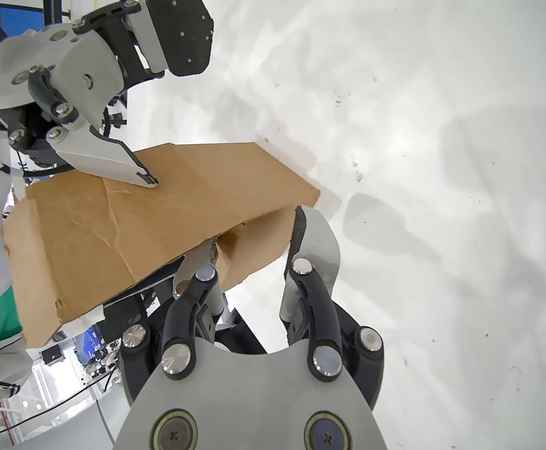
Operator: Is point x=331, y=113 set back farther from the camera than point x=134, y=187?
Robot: Yes.
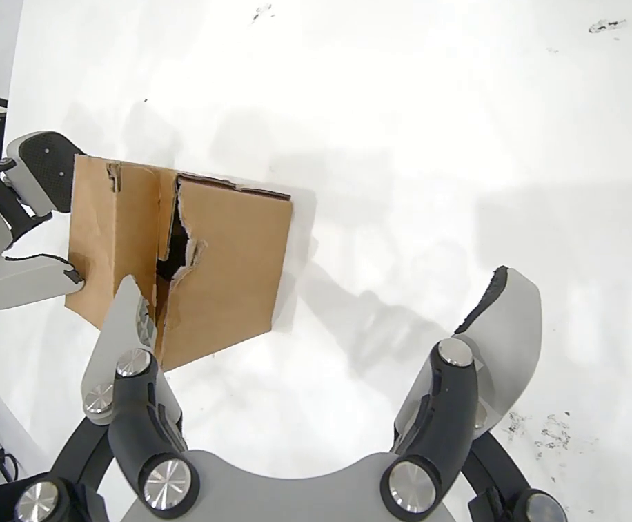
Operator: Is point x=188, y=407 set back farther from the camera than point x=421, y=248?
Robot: Yes.
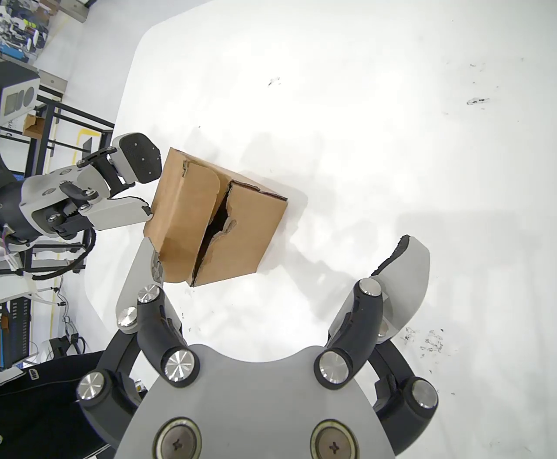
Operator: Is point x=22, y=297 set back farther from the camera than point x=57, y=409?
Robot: Yes.
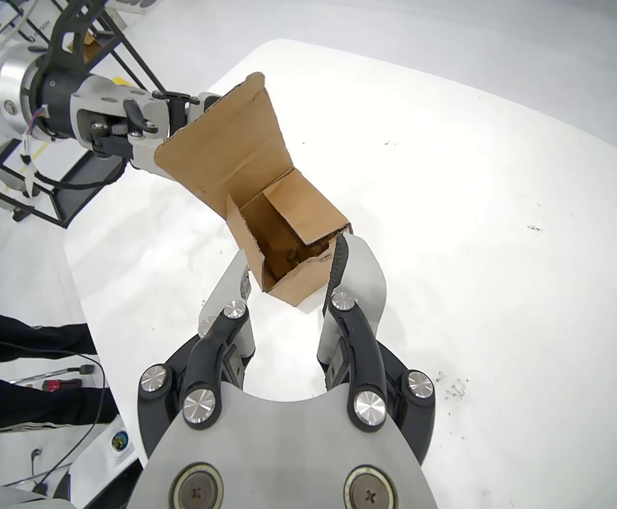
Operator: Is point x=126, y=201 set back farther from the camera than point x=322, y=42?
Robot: No.
